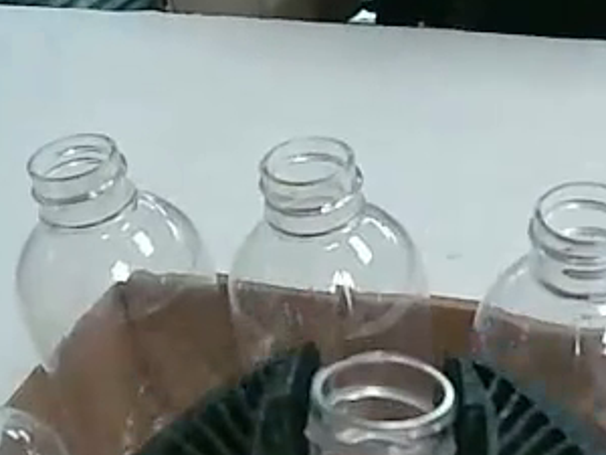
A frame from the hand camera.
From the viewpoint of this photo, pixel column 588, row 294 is 15.6 cm away.
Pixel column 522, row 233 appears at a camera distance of 31.7 cm.
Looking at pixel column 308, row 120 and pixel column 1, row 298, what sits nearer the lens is pixel column 1, row 298.
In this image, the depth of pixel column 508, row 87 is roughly 39.4 cm.
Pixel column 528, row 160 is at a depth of 35.1 cm.
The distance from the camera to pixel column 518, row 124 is 37.1 cm.
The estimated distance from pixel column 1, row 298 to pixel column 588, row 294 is 24.8 cm.
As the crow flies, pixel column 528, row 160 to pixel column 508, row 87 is 5.6 cm.
